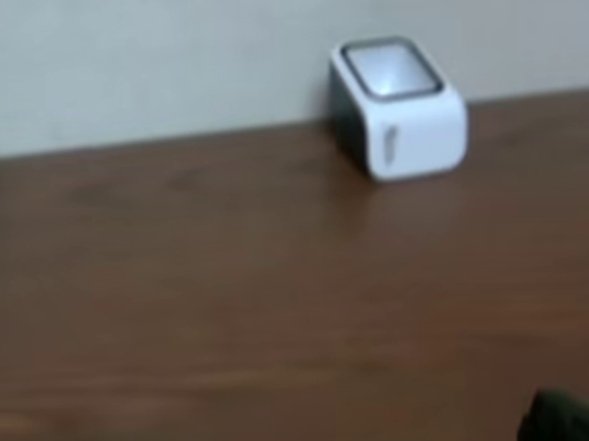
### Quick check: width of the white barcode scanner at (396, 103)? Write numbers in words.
Twelve centimetres

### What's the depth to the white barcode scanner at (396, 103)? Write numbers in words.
Fifty centimetres

